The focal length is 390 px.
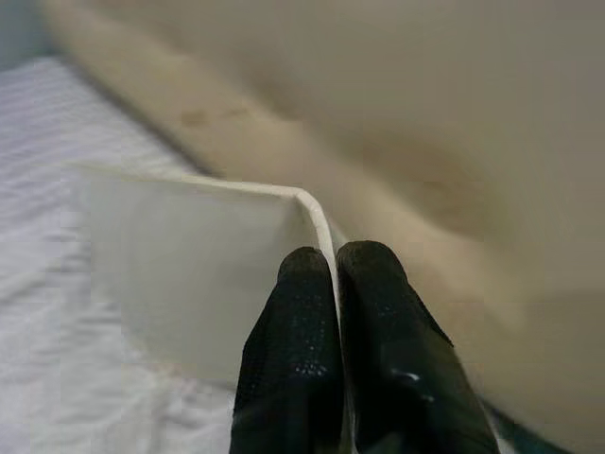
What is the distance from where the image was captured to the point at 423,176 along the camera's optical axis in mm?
241

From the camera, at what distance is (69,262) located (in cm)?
39.7

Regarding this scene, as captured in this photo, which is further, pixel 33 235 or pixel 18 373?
pixel 33 235

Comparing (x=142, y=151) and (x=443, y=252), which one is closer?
(x=443, y=252)

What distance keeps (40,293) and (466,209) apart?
393mm

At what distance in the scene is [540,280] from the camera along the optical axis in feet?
0.673

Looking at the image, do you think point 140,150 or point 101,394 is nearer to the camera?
point 101,394

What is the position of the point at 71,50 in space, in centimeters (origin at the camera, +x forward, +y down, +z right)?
(81.5, -38.1, -50.9)

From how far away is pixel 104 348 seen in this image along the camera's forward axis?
33.5cm

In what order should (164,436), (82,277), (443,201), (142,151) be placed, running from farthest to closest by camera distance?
(142,151)
(82,277)
(164,436)
(443,201)

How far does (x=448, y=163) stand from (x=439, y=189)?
0.020 meters

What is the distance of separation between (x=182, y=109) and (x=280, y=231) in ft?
1.319

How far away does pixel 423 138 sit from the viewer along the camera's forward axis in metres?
0.227

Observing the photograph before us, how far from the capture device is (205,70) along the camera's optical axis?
0.394 metres

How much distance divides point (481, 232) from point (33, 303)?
1.312 ft

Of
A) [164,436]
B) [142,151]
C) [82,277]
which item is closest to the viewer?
[164,436]

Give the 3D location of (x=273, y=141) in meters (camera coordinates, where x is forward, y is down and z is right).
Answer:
(0.354, -0.079, -0.031)

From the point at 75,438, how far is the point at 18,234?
0.826 feet

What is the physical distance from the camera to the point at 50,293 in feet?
1.219

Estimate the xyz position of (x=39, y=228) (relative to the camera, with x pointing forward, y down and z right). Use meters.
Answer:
(0.429, 0.002, -0.304)

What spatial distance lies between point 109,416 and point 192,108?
0.327 metres

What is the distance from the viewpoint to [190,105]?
17.69 inches

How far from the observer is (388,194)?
27.1 cm
